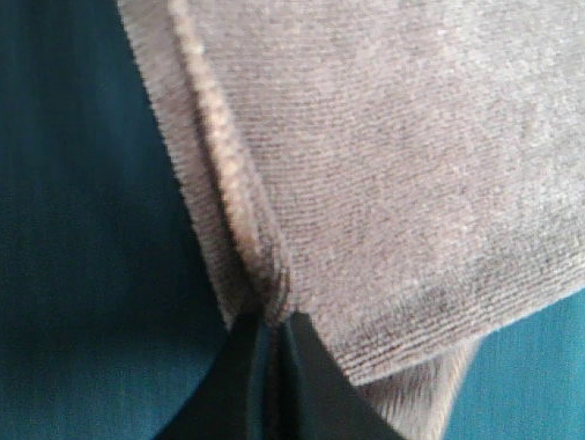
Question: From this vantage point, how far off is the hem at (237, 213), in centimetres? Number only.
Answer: 11.7

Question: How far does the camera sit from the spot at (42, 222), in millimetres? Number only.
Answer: 101

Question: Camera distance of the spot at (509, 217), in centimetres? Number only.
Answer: 16.4

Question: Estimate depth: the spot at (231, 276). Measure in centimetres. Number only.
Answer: 12.2

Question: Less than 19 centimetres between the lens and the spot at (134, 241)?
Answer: Yes

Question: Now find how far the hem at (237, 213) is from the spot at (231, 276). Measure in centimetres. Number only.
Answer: 1.4

